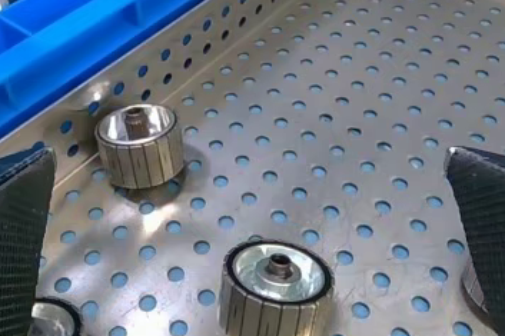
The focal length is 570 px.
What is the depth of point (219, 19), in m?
0.290
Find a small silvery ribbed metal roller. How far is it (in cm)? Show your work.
Position in the image: (275, 285)
Edge pixels: (220, 296), (333, 304)
Size in the image = sqrt((333 - 220)^2 + (304 - 296)^2) = 113 px
Physical size ≈ 3.5 cm
Depth = focal length * physical size / size in the image = 570 * 3.5 / 113 = 17.7 cm
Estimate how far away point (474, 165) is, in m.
0.094
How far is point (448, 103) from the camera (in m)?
0.266
